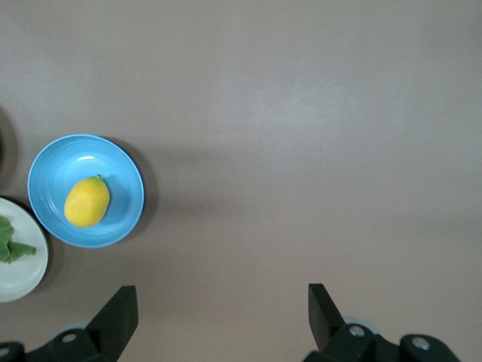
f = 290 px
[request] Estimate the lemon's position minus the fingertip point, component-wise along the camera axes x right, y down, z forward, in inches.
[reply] -9.1, -1.2, 11.4
